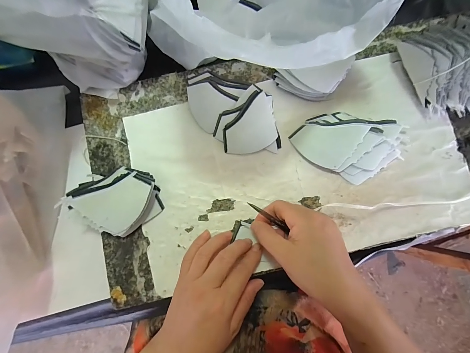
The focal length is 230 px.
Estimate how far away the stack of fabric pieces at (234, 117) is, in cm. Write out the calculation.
Endpoints: (189, 108), (273, 109)
Physical span ≈ 11.6 cm
Span in the image = sqrt((273 - 189)^2 + (109 - 108)^2) = 84 px
Depth = focal length * physical span / span in the image = 230 * 11.6 / 84 = 31.8 cm
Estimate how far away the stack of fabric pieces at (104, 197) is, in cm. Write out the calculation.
Endpoints: (57, 205), (164, 207)
Physical span ≈ 13.8 cm
Span in the image = sqrt((164 - 57)^2 + (207 - 205)^2) = 107 px
Depth = focal length * physical span / span in the image = 230 * 13.8 / 107 = 29.7 cm
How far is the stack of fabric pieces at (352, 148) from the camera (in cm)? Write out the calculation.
Endpoints: (289, 139), (400, 156)
Physical span ≈ 15.0 cm
Span in the image = sqrt((400 - 289)^2 + (156 - 139)^2) = 112 px
Depth = focal length * physical span / span in the image = 230 * 15.0 / 112 = 30.8 cm
